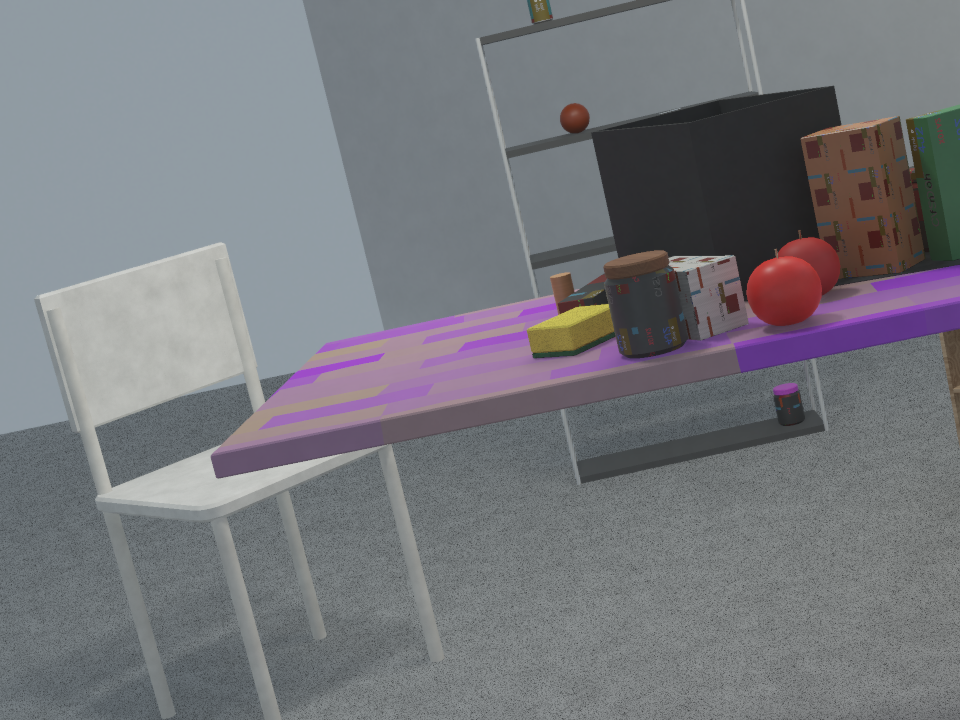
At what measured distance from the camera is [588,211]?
20.128ft

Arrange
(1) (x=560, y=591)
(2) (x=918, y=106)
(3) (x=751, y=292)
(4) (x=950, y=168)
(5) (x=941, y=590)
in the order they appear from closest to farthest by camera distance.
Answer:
(3) (x=751, y=292) < (4) (x=950, y=168) < (5) (x=941, y=590) < (1) (x=560, y=591) < (2) (x=918, y=106)

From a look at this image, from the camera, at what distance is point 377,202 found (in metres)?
7.053

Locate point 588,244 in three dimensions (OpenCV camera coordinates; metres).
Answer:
(0.275, -0.293, 3.969)

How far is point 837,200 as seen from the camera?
1835mm

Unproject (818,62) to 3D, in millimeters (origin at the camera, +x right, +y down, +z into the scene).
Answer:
(1122, -986, 5189)

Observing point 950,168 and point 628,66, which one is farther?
point 628,66

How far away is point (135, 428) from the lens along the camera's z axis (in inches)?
247.30

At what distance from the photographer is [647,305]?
1.664 metres

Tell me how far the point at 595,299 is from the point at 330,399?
350mm

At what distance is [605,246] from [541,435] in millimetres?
886

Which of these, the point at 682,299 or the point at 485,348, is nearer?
the point at 682,299

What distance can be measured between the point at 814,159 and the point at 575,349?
365 millimetres

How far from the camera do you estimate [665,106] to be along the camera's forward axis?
5706 millimetres

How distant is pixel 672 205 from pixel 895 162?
278 millimetres

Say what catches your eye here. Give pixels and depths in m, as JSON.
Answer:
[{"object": "box", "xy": [864, 197], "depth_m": 1.812}]

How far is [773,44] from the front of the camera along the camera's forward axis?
208.45 inches

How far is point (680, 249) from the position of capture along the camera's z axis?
1958 millimetres
